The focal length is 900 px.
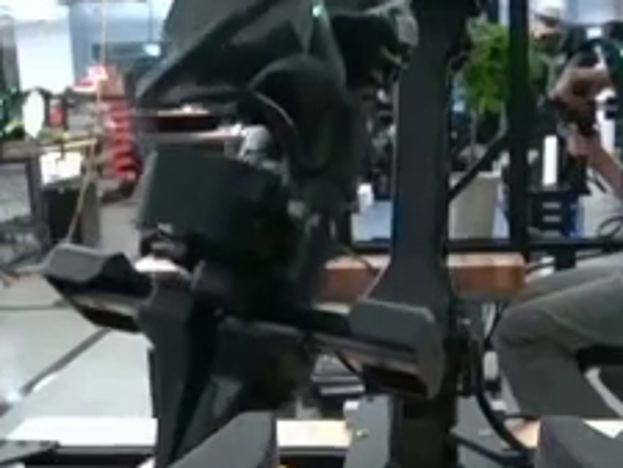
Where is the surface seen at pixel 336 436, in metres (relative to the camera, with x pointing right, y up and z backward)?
(0.023, -0.184, -0.802)

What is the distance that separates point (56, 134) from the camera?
525.1 centimetres

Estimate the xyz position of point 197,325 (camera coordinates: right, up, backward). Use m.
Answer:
(-0.049, -0.040, -0.389)

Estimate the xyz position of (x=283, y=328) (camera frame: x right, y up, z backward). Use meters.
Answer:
(-0.012, -0.043, -0.408)

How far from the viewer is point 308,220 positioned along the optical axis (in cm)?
40.7

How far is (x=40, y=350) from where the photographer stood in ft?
12.79

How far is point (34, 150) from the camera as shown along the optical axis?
17.115 ft

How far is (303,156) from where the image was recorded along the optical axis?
40.9cm

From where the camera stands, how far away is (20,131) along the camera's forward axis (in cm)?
518.9

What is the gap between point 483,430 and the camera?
731 millimetres

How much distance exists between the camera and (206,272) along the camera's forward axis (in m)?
0.40

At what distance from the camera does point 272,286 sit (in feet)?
1.32
